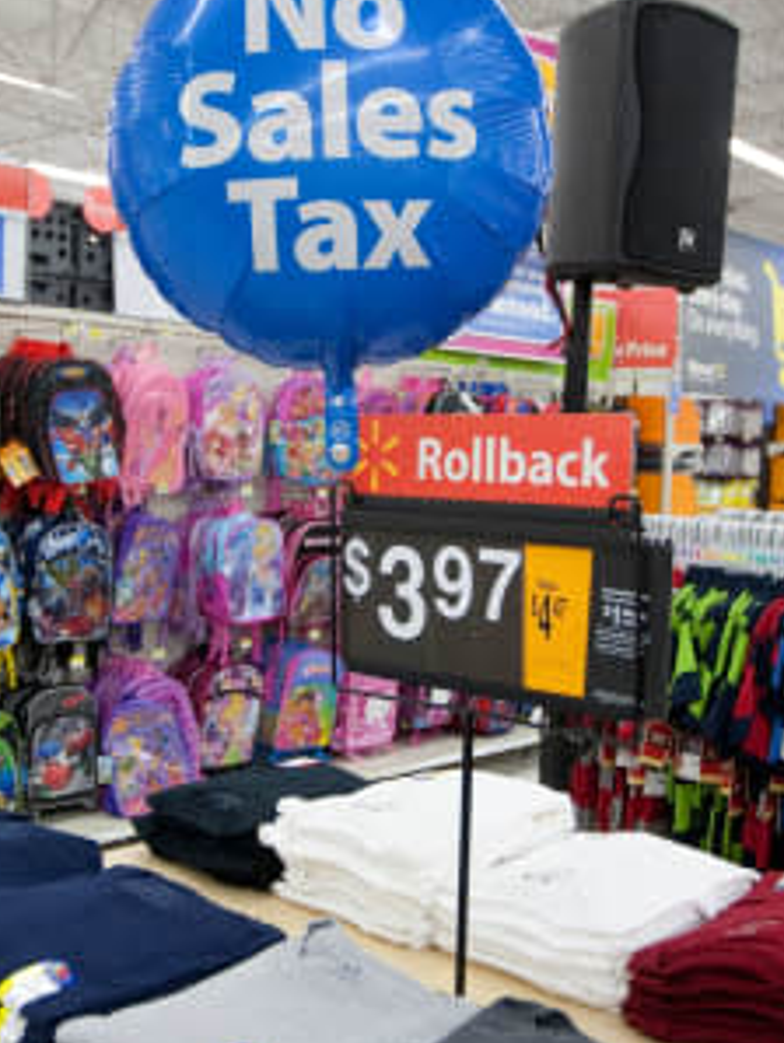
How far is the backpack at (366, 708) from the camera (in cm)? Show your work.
Edge pixels: (346, 670), (346, 757)
Real span ≈ 34.9 cm
Apparent span = 757 − 670 = 87 px
Focal length ≈ 1200 px
Depth = focal length × real span / apparent span = 1200 × 34.9 / 87 = 481.4 cm
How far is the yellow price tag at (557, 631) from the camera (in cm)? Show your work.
Edge pixels: (559, 546), (550, 694)
Real span ≈ 15.9 cm
Apparent span = √((559 − 550)² + (694 − 546)²) = 148 px
Depth = focal length × real span / apparent span = 1200 × 15.9 / 148 = 128.9 cm
